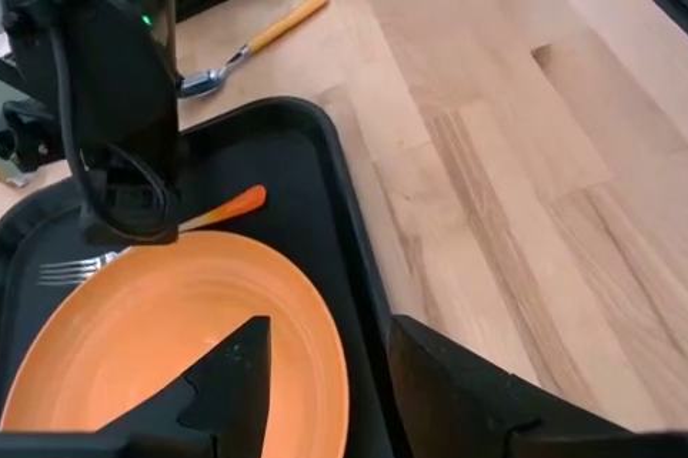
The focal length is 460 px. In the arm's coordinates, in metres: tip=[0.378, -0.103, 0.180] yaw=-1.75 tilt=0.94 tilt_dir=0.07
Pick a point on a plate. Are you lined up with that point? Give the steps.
Plate: at (167, 300)
Going straight down, the gripper lands at: (415, 455)
Gap right in the picture ≈ -0.166 m
Gap up in the picture ≈ 0.115 m
Picture right, in the arm's axes = (cos(yaw), sin(yaw)) = (cos(-1.75), sin(-1.75)) = (-0.178, -0.984)
Picture up, in the arm's axes = (-sin(yaw), cos(yaw)) = (0.984, -0.178)
Move = gap right × picture right + gap up × picture up = -0.166 × (-0.178, -0.984) + 0.115 × (0.984, -0.178) = (0.143, 0.143) m
Goal = tip + move = (0.378, -0.103) + (0.143, 0.143) = (0.521, 0.040) m
Distance to move = √(0.143² + 0.143²) = 0.202 m
Lined up (within 0.02 m)? 0.202 ≥ 0.02, so no
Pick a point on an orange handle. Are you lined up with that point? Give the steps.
Orange handle: at (266, 34)
Going straight down, the gripper lands at: (415, 455)
Gap right in the picture ≈ -0.090 m
Gap up in the picture ≈ 0.388 m
Picture right, in the arm's axes = (cos(yaw), sin(yaw)) = (cos(-1.75), sin(-1.75)) = (-0.178, -0.984)
Picture up, in the arm's axes = (-sin(yaw), cos(yaw)) = (0.984, -0.178)
Move = gap right × picture right + gap up × picture up = -0.090 × (-0.178, -0.984) + 0.388 × (0.984, -0.178) = (0.398, 0.019) m
Goal = tip + move = (0.378, -0.103) + (0.398, 0.019) = (0.776, -0.084) m
Distance to move = √(0.398² + 0.019²) = 0.398 m
Lined up (within 0.02 m)? 0.398 ≥ 0.02, so no
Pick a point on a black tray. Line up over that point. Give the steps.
Black tray: at (269, 144)
Going straight down, the gripper lands at: (415, 455)
Gap right in the picture ≈ -0.088 m
Gap up in the picture ≈ 0.250 m
Picture right, in the arm's axes = (cos(yaw), sin(yaw)) = (cos(-1.75), sin(-1.75)) = (-0.178, -0.984)
Picture up, in the arm's axes = (-sin(yaw), cos(yaw)) = (0.984, -0.178)
Move = gap right × picture right + gap up × picture up = -0.088 × (-0.178, -0.984) + 0.250 × (0.984, -0.178) = (0.262, 0.042) m
Goal = tip + move = (0.378, -0.103) + (0.262, 0.042) = (0.640, -0.061) m
Distance to move = √(0.262² + 0.042²) = 0.265 m
Lined up to begin with (within 0.02 m)? 0.265 ≥ 0.02, so no
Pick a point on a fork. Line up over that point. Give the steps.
Fork: at (59, 273)
Going straight down, the gripper lands at: (415, 455)
Gap right in the picture ≈ -0.291 m
Gap up in the picture ≈ 0.165 m
Picture right, in the arm's axes = (cos(yaw), sin(yaw)) = (cos(-1.75), sin(-1.75)) = (-0.178, -0.984)
Picture up, in the arm's axes = (-sin(yaw), cos(yaw)) = (0.984, -0.178)
Move = gap right × picture right + gap up × picture up = -0.291 × (-0.178, -0.984) + 0.165 × (0.984, -0.178) = (0.214, 0.257) m
Goal = tip + move = (0.378, -0.103) + (0.214, 0.257) = (0.592, 0.154) m
Distance to move = √(0.214² + 0.257²) = 0.334 m
Lined up to begin with (within 0.02 m)? 0.334 ≥ 0.02, so no
